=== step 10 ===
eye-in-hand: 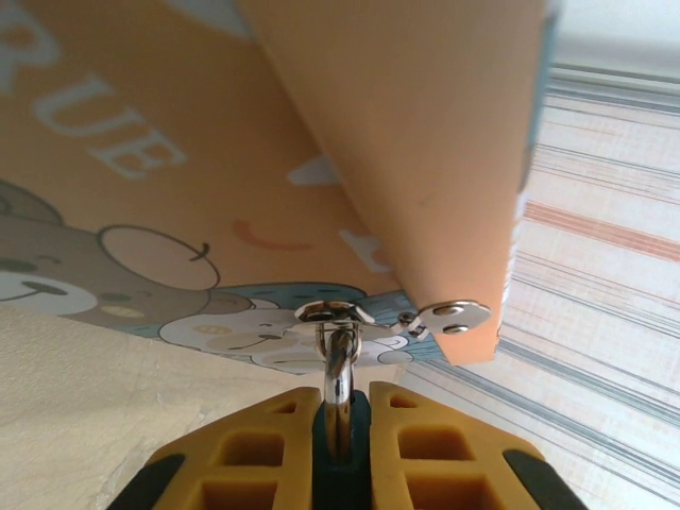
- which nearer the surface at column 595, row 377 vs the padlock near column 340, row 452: the padlock near column 340, row 452
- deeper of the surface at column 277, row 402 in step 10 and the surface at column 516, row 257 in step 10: the surface at column 516, row 257 in step 10
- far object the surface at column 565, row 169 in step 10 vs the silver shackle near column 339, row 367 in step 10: the surface at column 565, row 169 in step 10
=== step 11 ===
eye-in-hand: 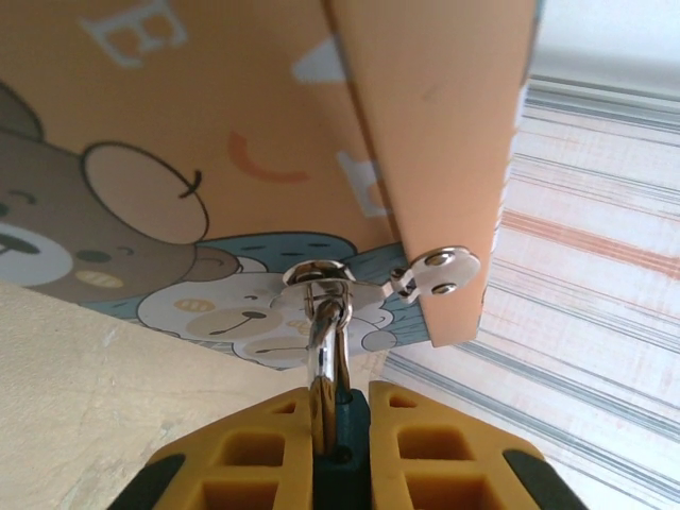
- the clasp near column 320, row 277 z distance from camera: 2.9 inches
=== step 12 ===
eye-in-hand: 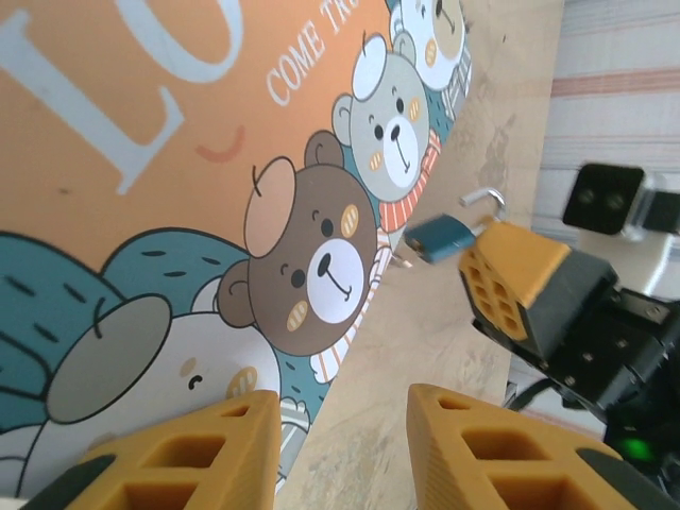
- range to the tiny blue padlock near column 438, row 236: 7.6 inches
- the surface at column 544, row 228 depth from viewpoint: 25.2 inches
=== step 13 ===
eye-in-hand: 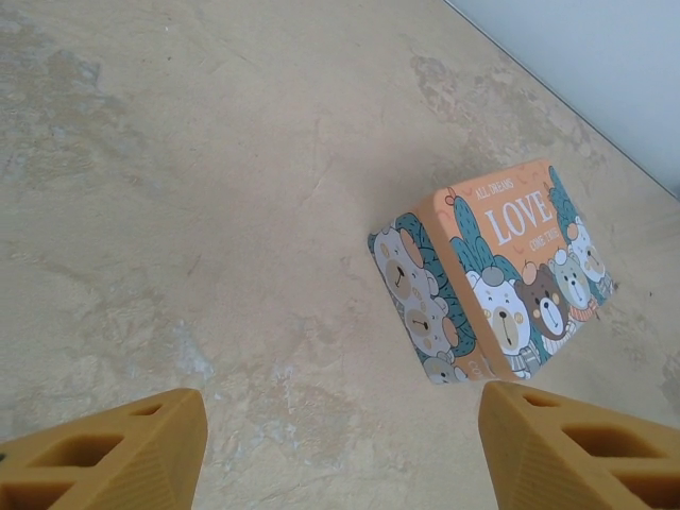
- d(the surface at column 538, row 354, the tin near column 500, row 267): 2.3 inches
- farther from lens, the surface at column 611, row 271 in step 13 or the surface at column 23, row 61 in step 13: the surface at column 611, row 271 in step 13
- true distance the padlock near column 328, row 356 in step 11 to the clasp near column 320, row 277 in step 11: 0.5 inches
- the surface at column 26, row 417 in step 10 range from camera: 5.6 inches
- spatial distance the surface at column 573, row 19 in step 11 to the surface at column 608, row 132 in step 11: 7.5 inches
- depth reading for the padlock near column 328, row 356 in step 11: 2.8 inches
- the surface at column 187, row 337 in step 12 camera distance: 3.0 inches
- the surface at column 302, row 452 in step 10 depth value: 2.5 inches
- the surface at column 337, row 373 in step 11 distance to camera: 2.8 inches
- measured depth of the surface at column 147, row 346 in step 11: 7.5 inches
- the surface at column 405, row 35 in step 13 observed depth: 17.2 inches
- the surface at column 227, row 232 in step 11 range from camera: 2.4 inches
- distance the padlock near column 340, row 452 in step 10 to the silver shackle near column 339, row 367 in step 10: 0.5 inches
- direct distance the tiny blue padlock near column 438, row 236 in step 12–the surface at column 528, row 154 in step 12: 15.6 inches
